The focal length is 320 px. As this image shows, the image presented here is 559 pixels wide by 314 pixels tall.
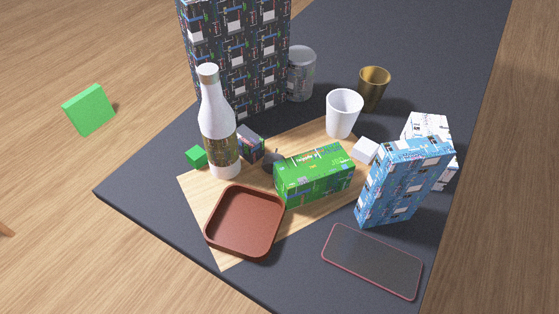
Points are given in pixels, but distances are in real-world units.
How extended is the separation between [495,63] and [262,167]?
8.132 ft

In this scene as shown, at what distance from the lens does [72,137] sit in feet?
5.920

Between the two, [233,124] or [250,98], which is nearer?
[233,124]

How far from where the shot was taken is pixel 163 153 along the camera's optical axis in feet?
2.137

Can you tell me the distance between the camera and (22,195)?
1564mm

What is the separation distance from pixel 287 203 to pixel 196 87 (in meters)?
0.295

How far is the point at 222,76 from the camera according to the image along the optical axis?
23.80 inches

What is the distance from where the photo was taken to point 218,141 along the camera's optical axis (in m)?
0.528

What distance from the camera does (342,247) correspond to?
52.5 centimetres

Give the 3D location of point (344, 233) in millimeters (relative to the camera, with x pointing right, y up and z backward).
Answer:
(110, -130, -539)

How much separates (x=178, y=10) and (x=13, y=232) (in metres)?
1.481

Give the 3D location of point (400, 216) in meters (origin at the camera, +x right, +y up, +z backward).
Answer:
(0.208, -0.102, -0.548)

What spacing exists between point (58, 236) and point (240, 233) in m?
1.304

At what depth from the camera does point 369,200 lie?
49.8 centimetres

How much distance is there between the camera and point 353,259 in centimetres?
51.2

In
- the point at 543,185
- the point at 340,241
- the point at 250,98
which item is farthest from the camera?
the point at 543,185

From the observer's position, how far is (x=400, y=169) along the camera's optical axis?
0.424 m

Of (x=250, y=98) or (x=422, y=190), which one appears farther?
(x=250, y=98)

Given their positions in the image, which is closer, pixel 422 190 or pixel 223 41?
pixel 422 190

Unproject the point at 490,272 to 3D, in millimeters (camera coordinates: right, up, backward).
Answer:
(902, -496, -1371)

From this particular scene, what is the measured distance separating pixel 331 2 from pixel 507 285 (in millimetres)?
1340

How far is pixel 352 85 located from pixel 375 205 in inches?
15.77

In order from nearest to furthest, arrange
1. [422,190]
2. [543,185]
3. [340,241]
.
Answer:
[422,190] < [340,241] < [543,185]
